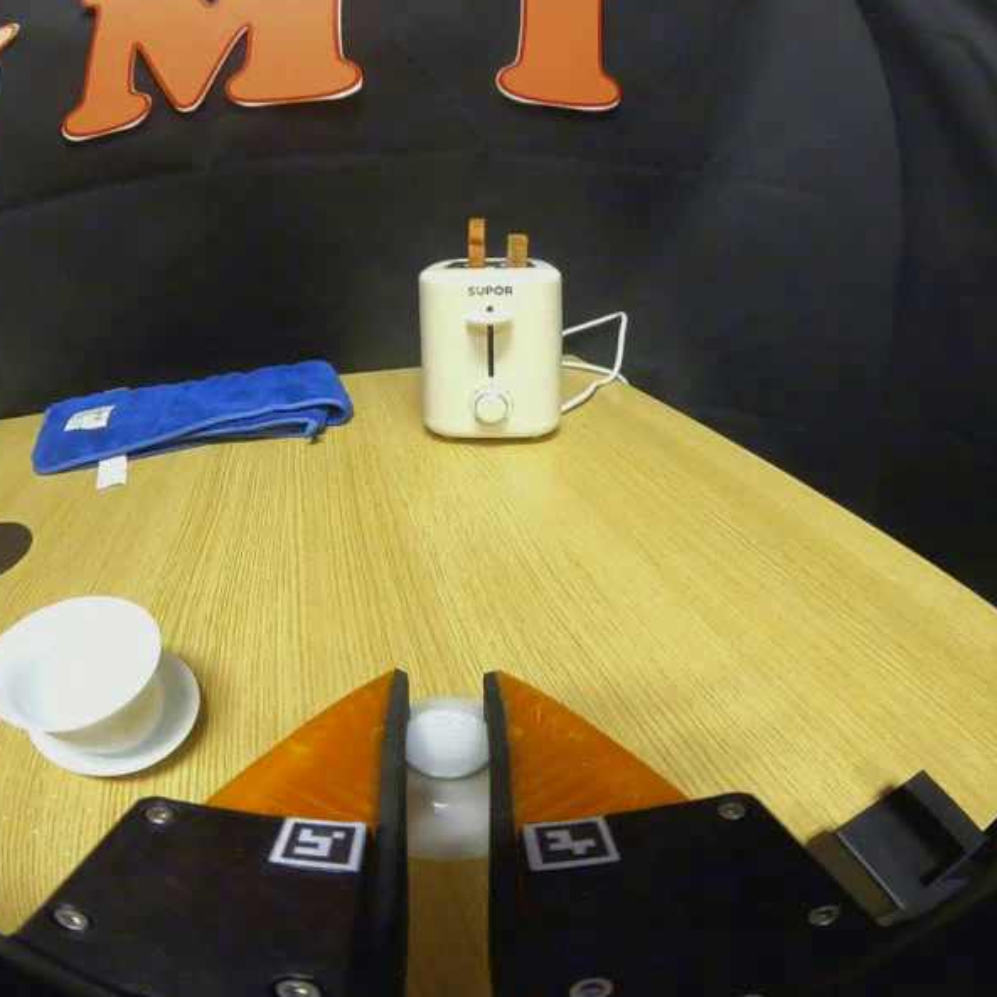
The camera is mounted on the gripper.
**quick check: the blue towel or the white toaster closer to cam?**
the white toaster

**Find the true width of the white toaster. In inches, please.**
approximately 4.8 in

